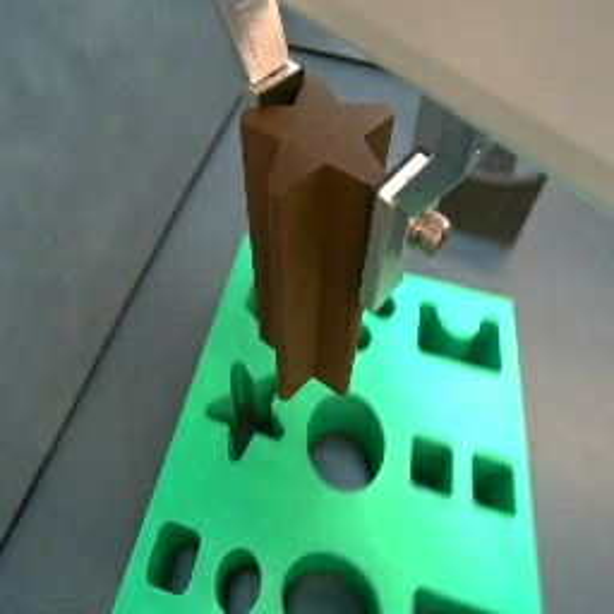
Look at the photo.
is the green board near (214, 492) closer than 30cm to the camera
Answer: Yes
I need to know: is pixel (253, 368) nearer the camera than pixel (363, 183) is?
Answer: No
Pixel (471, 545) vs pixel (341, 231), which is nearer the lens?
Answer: Pixel (341, 231)
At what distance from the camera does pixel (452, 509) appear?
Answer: About 22.6cm
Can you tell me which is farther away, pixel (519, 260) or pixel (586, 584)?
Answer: Pixel (519, 260)
